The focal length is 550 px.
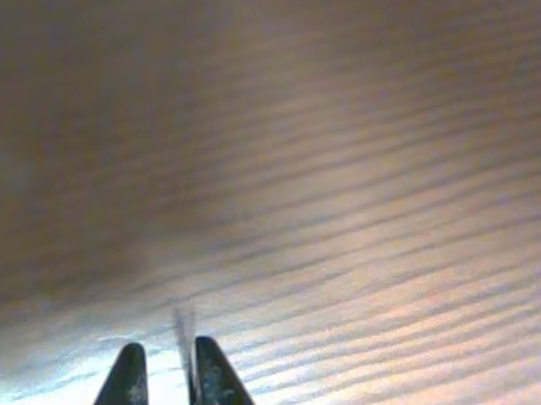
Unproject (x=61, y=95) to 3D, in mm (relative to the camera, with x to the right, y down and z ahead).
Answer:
(-47, -24, 119)

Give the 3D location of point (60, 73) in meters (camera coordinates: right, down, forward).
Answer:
(-0.048, -0.029, 0.118)

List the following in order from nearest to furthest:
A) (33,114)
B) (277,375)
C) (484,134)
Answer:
(33,114) < (277,375) < (484,134)

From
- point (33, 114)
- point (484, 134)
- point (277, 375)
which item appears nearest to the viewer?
point (33, 114)

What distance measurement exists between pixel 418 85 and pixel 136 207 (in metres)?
0.080

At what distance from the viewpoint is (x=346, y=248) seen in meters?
0.146

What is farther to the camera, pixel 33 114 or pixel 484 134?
pixel 484 134

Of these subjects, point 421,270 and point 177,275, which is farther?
point 421,270

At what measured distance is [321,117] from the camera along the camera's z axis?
14.3cm

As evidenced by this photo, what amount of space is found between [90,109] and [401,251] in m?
0.087

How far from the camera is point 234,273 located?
13.5cm

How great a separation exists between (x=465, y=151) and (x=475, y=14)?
0.120 feet

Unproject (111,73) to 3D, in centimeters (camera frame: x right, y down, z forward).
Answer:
(-3.7, -3.0, 12.3)

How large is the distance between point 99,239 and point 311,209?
53mm

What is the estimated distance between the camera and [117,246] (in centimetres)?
12.4

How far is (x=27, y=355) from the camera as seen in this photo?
0.385 feet

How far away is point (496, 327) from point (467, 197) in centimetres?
3.6

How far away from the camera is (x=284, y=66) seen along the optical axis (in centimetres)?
13.9

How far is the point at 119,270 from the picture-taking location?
0.125m

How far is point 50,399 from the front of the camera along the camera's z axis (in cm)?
11.9

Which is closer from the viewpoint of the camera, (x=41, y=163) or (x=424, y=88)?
(x=41, y=163)

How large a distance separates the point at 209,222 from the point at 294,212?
0.022 m

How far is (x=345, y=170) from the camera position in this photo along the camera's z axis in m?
0.146
